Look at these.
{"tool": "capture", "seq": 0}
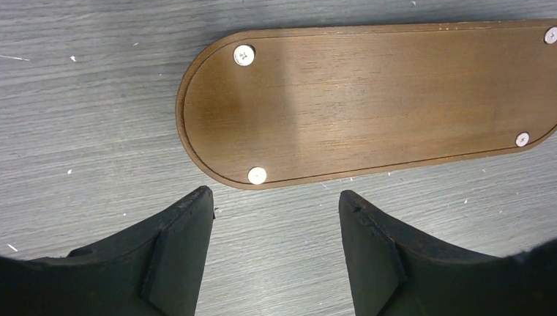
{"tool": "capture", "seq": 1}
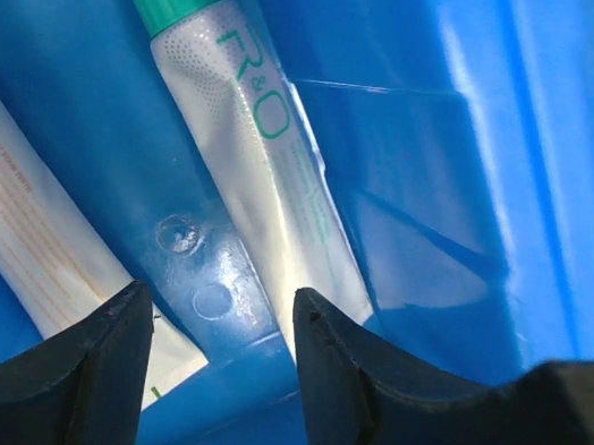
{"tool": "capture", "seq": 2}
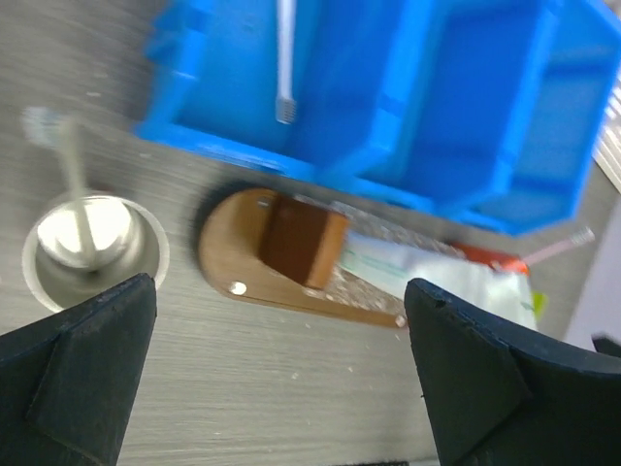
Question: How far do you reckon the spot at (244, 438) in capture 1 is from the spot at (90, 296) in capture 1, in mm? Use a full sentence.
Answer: Between the spot at (244, 438) in capture 1 and the spot at (90, 296) in capture 1, the distance is 97 millimeters.

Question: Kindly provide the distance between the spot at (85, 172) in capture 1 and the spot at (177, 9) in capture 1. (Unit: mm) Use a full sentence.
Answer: The distance separating the spot at (85, 172) in capture 1 and the spot at (177, 9) in capture 1 is roughly 68 millimeters.

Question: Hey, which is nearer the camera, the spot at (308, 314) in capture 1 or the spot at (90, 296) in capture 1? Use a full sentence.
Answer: Weighing the spot at (308, 314) in capture 1 against the spot at (90, 296) in capture 1 for camera distance, the nearer is the spot at (308, 314) in capture 1.

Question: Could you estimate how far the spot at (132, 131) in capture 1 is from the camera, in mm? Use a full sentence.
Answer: From where the picture was taken, the spot at (132, 131) in capture 1 is about 173 millimeters away.

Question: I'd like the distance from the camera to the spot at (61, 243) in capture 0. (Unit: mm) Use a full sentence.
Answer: From the lens, the spot at (61, 243) in capture 0 is about 224 millimeters away.

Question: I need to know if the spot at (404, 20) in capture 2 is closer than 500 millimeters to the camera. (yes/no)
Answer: Yes

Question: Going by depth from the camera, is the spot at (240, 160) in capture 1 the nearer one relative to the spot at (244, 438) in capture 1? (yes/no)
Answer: Yes

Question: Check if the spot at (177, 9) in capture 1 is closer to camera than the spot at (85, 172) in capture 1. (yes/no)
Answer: Yes

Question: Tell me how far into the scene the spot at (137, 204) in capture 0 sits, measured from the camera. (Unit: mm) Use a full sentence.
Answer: In camera coordinates, the spot at (137, 204) in capture 0 has a depth of 226 millimeters.

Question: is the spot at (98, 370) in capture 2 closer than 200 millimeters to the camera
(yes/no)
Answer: Yes

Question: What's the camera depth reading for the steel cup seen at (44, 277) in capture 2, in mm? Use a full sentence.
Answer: The steel cup seen at (44, 277) in capture 2 is at a depth of 249 millimeters.

